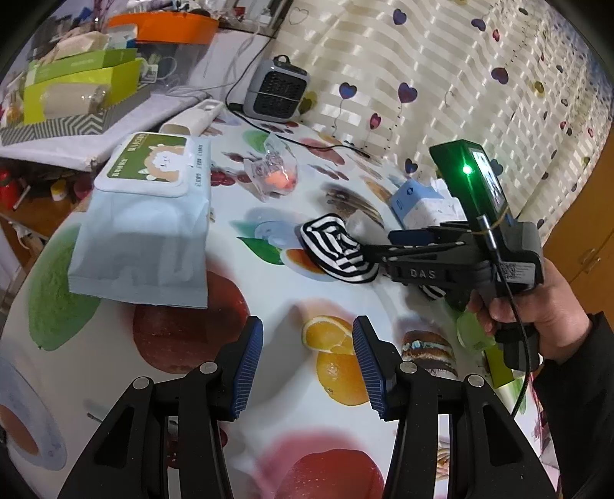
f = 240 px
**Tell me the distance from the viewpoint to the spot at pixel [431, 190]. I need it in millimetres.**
Somewhere near 332 millimetres.

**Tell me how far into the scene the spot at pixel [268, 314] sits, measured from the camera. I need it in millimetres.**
It's about 168 millimetres away.

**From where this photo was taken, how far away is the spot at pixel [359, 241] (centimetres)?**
The depth is 23.6 centimetres.

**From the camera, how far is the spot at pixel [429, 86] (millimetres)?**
Estimated at 463 millimetres.

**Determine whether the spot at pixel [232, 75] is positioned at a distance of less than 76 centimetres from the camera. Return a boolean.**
true

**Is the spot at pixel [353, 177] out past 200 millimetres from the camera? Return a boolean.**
true

